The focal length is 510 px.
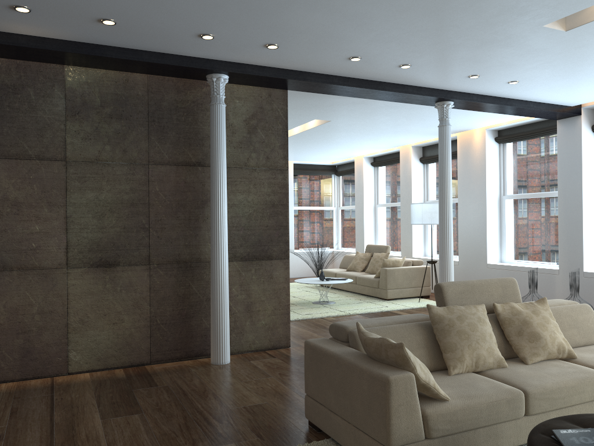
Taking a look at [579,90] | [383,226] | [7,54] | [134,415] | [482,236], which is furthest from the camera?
[383,226]

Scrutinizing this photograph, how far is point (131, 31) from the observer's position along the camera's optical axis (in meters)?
4.24

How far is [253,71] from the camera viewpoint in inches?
204

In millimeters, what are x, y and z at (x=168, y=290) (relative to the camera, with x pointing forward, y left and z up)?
(5219, 1304, -680)

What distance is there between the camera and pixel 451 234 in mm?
6418

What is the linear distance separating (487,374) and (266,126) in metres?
3.47

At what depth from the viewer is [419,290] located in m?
9.40

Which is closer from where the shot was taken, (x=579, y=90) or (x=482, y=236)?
(x=579, y=90)

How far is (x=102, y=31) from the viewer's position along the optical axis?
4.24 meters

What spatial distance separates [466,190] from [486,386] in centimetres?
669

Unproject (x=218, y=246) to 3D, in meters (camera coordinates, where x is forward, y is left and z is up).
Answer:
(5.14, 0.79, -0.23)

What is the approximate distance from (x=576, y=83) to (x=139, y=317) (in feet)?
18.2

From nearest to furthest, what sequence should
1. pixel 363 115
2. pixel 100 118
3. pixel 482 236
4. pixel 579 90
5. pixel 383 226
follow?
pixel 100 118
pixel 579 90
pixel 363 115
pixel 482 236
pixel 383 226

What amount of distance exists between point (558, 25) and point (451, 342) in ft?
9.42

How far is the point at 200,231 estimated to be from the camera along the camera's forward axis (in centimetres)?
537

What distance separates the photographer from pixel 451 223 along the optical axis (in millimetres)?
6419

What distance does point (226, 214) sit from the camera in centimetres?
520

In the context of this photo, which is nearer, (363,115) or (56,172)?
(56,172)

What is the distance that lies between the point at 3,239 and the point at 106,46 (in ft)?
6.41

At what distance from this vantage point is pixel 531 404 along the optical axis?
311 cm

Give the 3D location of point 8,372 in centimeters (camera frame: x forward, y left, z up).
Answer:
(461, 258, -134)

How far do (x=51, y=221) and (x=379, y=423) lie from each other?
140 inches

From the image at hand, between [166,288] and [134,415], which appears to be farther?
[166,288]
